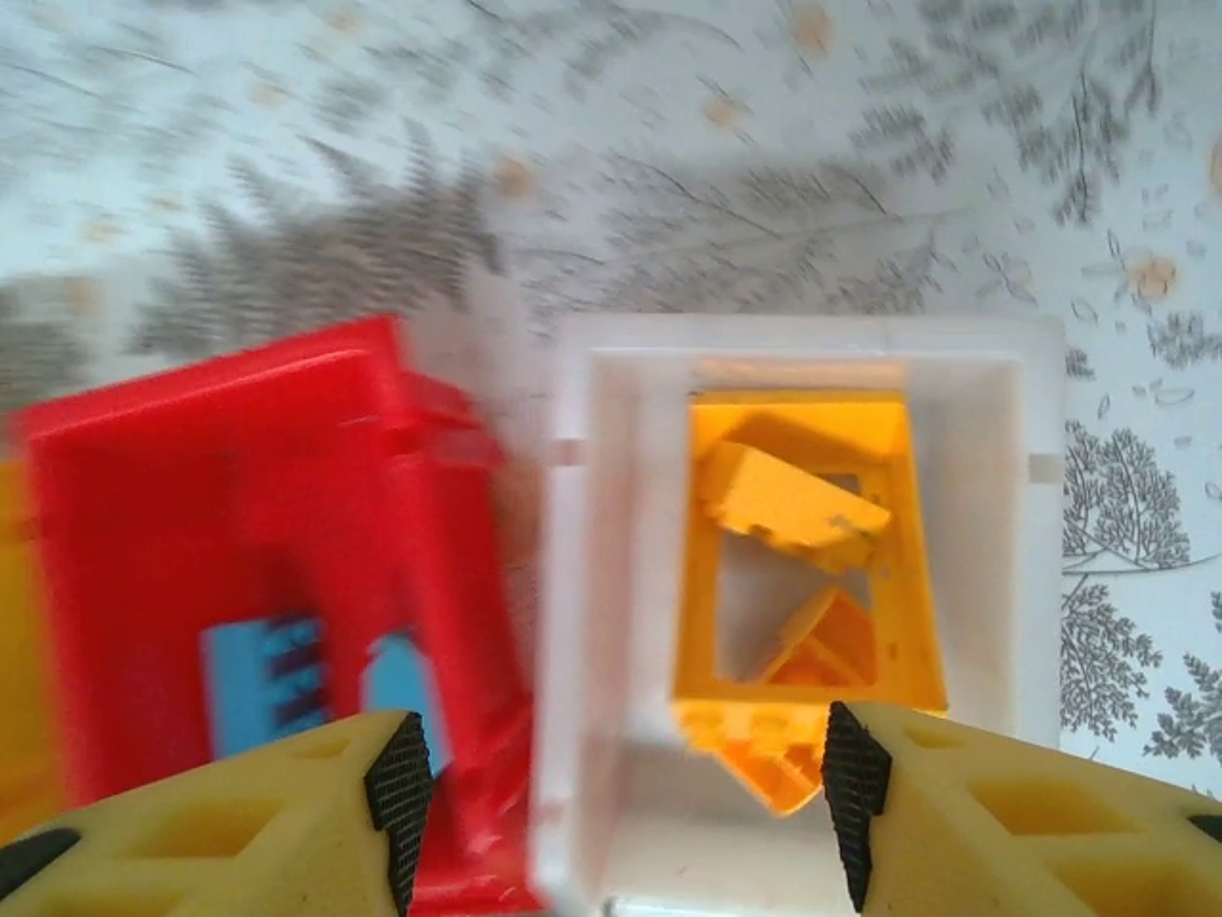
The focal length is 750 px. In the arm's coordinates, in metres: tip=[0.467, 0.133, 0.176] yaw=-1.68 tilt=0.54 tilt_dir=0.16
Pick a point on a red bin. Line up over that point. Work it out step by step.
Red bin: pixel (191, 497)
Going straight down, the gripper lands at: (681, 625)
Gap right in the picture ≈ -0.176 m
Gap up in the picture ≈ 0.037 m
Picture right, in the arm's axes = (cos(yaw), sin(yaw)) = (cos(-1.68), sin(-1.68)) = (-0.109, -0.994)
Picture up, in the arm's axes = (-sin(yaw), cos(yaw)) = (0.994, -0.109)
Move = gap right × picture right + gap up × picture up = -0.176 × (-0.109, -0.994) + 0.037 × (0.994, -0.109) = (0.056, 0.171) m
Target = tip + move = (0.467, 0.133) + (0.056, 0.171) = (0.523, 0.304) m
Distance to move = √(0.056² + 0.171²) = 0.180 m
Already lined up (within 0.02 m)? 0.180 ≥ 0.02, so no
